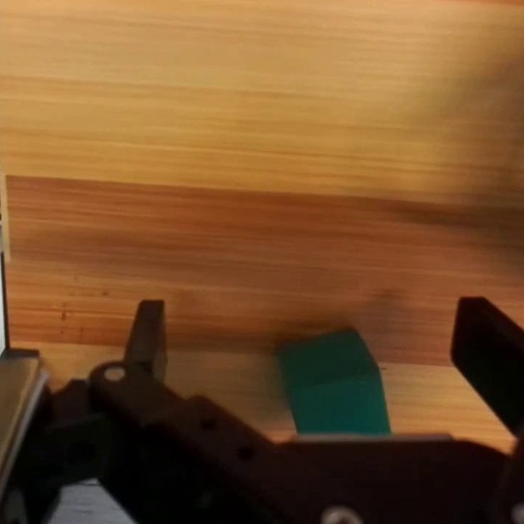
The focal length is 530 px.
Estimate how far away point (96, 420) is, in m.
0.109
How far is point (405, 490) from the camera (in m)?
0.083
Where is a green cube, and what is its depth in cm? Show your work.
Pixel: (331, 377)
Edges: (287, 398), (380, 379)
Apparent size = sqrt((380 - 287)^2 + (398 - 379)^2) = 95 px
Real size ≈ 3.0 cm
Distance from the camera = focal length * real size / apparent size = 530 * 3.0 / 95 = 16.7 cm
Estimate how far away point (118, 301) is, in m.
0.189
